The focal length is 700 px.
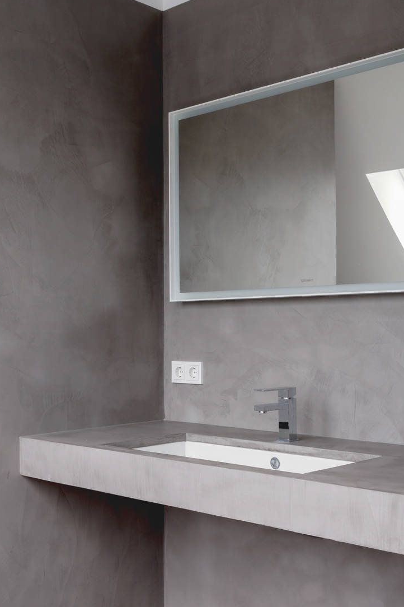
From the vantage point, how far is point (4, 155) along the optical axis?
2.11 m

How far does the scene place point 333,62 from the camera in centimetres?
214

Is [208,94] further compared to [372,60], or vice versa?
[208,94]

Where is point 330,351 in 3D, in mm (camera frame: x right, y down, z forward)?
(388, 146, 2127)

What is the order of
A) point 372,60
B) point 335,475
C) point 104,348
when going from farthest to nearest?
point 104,348 > point 372,60 > point 335,475

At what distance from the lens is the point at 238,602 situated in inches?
90.9

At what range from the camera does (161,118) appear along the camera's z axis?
2622 mm

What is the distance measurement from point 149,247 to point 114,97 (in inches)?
21.0

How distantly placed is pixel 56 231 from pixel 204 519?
110cm

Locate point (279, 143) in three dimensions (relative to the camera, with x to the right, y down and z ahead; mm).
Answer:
(245, -504, 2242)

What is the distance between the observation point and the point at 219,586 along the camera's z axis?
2.37 m

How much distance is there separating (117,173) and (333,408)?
3.56ft

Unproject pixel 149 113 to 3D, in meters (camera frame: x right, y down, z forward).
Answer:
(-0.19, -0.69, 2.58)

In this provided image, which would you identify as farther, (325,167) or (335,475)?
(325,167)

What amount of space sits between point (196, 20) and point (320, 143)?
757 millimetres

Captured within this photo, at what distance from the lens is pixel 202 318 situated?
2480 mm

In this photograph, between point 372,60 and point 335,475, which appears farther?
point 372,60

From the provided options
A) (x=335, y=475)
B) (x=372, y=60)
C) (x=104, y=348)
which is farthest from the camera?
(x=104, y=348)

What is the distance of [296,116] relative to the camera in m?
2.20

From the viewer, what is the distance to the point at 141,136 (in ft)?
8.37

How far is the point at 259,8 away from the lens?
233 cm

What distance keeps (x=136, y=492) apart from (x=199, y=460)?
0.23 metres

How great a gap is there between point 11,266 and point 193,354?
731 millimetres
